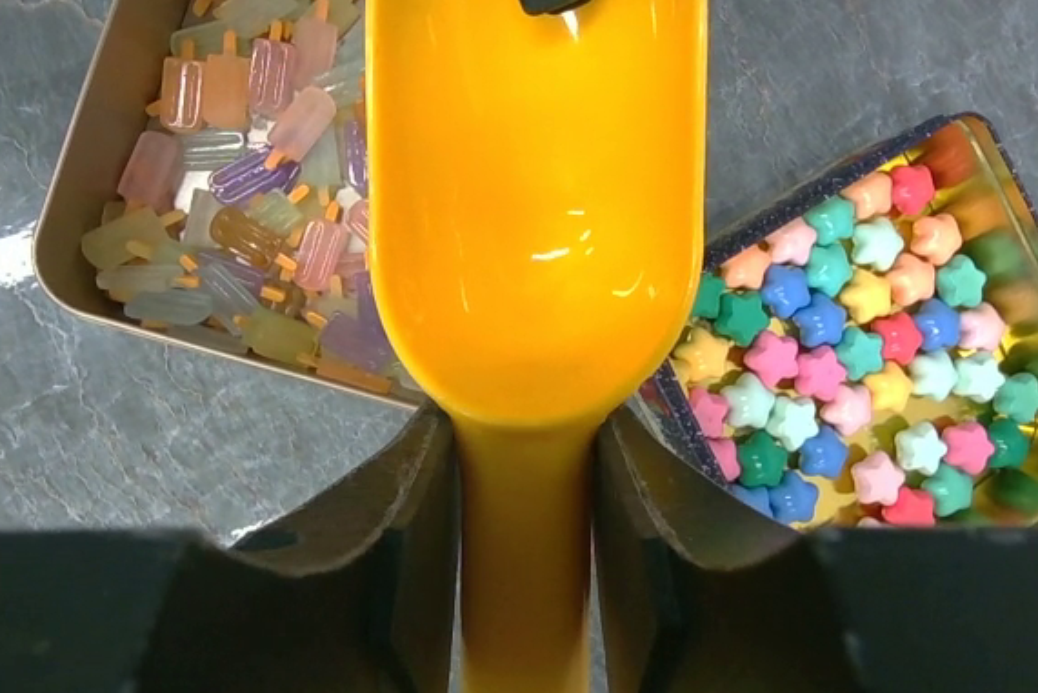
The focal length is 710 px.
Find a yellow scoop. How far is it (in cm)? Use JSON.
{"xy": [537, 142], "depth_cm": 14.2}
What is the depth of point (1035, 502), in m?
0.309
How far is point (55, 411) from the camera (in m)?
0.262
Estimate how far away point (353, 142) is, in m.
0.274
